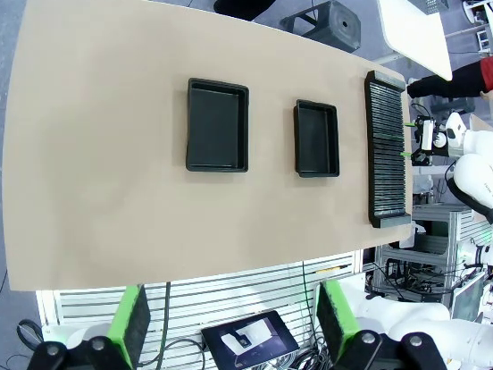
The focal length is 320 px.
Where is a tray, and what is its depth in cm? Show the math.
Position in the image: (218, 105)
Edges: (189, 125), (248, 125)
Size in the image = 248 − 189 = 59 px
True size ≈ 12.8 cm
Distance from the camera = focal length × true size ÷ size in the image = 320 × 12.8 ÷ 59 = 69.4 cm
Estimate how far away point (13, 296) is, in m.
1.164
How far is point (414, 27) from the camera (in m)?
1.106
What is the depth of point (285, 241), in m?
0.772
